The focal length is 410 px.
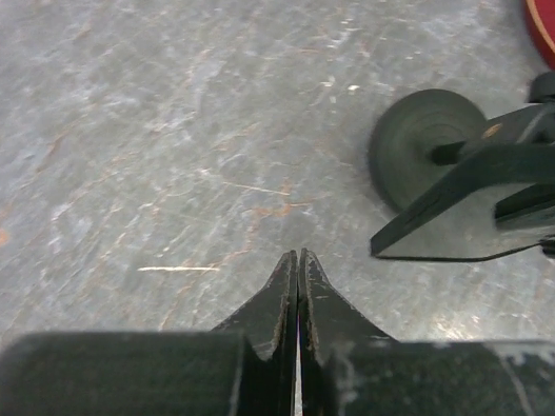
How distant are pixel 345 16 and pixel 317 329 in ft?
1.320

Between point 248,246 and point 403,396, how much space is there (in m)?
0.332

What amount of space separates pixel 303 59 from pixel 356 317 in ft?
1.177

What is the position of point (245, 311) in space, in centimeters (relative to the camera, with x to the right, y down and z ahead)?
(-0.7, 2.3, 9.4)

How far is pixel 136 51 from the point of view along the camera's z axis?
42.4cm

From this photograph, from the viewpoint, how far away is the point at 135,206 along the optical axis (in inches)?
14.94

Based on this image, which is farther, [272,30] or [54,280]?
[272,30]

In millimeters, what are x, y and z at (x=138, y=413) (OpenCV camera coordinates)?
(-10, 15, 32)

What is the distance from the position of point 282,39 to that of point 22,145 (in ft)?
0.888

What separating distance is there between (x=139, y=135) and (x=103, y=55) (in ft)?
0.329

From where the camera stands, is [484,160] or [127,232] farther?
[127,232]

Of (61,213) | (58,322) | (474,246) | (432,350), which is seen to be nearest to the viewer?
(432,350)

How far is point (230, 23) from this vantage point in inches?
16.64

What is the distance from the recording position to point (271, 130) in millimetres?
387

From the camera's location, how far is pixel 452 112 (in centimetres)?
35.2

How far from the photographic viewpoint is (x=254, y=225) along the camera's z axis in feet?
1.196

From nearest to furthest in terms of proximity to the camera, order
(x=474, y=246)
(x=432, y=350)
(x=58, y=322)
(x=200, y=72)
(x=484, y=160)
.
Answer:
1. (x=432, y=350)
2. (x=484, y=160)
3. (x=474, y=246)
4. (x=58, y=322)
5. (x=200, y=72)

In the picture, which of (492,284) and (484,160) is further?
(492,284)

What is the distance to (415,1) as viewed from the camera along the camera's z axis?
41.1 centimetres

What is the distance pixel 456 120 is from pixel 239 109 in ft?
0.649

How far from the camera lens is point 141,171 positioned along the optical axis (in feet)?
1.273

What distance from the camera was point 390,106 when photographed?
383mm

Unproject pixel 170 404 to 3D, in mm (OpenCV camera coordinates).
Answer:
(-8, 15, 32)
